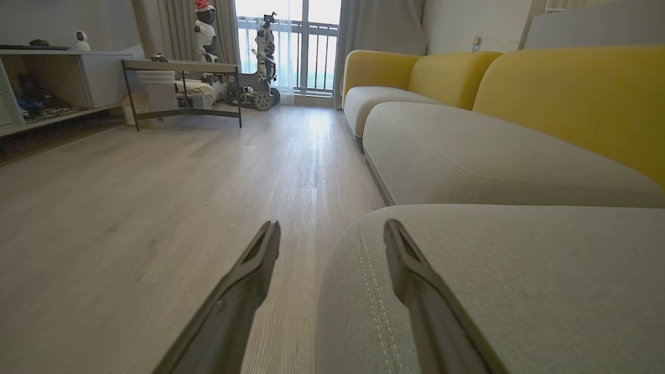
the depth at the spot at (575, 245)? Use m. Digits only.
0.278
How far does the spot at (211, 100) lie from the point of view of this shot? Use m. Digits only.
2.653
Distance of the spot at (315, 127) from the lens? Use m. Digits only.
2.321
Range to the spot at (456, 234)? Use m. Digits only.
0.290
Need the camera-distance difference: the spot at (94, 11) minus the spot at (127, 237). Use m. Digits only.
1.185
